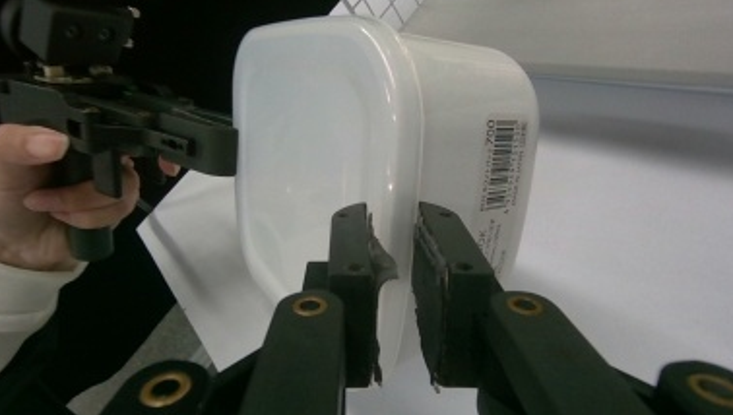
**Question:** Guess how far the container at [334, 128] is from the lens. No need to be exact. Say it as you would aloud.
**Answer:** fifteen centimetres

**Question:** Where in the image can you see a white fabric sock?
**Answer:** not found

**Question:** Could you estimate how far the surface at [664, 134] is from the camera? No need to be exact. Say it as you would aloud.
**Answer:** twenty-two centimetres

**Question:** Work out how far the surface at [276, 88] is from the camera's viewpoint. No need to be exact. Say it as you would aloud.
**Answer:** eighteen centimetres

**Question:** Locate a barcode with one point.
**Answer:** [497, 161]

